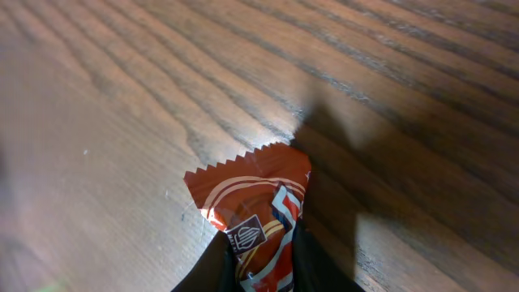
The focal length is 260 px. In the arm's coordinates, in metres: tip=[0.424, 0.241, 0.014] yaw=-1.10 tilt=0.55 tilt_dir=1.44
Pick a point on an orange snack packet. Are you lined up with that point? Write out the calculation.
Orange snack packet: pixel (247, 191)
Going straight down, the gripper lands at: (256, 241)
Offset right in the picture ≈ 0.002 m
Offset up in the picture ≈ 0.021 m
Picture right, in the arm's axes = (cos(yaw), sin(yaw)) = (cos(-1.10), sin(-1.10)) = (0.454, -0.891)
Picture up, in the arm's axes = (-sin(yaw), cos(yaw)) = (0.891, 0.454)
Move = offset right * picture right + offset up * picture up = 0.002 * (0.454, -0.891) + 0.021 * (0.891, 0.454) = (0.020, 0.008) m
New position = tip + move = (0.424, 0.241) + (0.020, 0.008) = (0.444, 0.249) m
Length of the move = sqrt(0.020^2 + 0.008^2) = 0.022 m
Lined up (within 0.02 m)? 0.022 >= 0.02, so no
